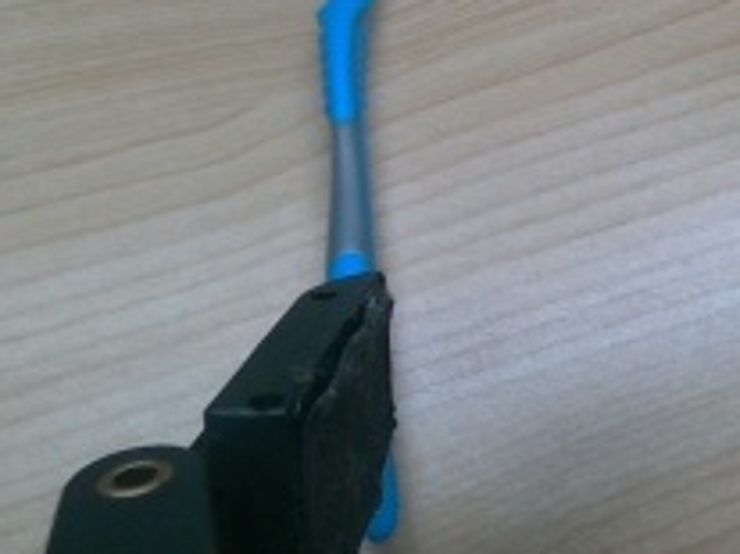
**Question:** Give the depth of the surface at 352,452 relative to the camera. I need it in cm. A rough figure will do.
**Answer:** 8 cm.

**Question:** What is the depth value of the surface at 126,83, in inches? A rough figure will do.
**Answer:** 7 in.

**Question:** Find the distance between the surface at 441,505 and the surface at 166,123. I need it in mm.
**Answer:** 102 mm.

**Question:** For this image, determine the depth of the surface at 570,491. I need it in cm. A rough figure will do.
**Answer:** 12 cm.

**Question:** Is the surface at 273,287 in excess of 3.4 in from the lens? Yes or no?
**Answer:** Yes.

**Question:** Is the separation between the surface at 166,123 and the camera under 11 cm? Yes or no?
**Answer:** No.

